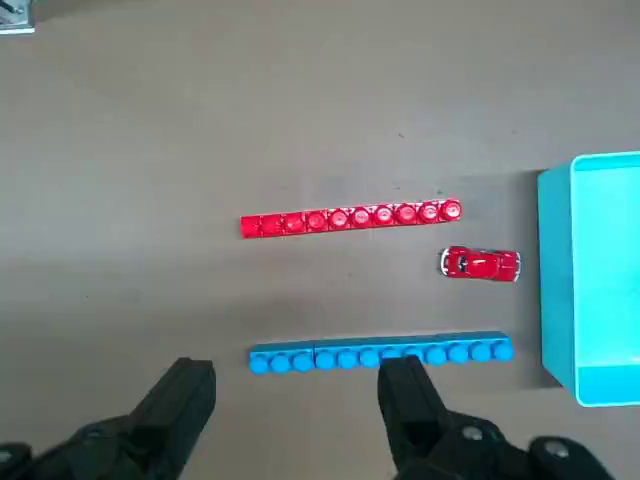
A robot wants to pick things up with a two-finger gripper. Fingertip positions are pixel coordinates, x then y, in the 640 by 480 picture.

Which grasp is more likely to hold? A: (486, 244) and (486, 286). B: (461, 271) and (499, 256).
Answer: A

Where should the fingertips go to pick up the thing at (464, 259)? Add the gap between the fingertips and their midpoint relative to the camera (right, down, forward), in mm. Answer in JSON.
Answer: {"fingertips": [[479, 284], [481, 243]], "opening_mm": 61, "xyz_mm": [235, 30, 578]}

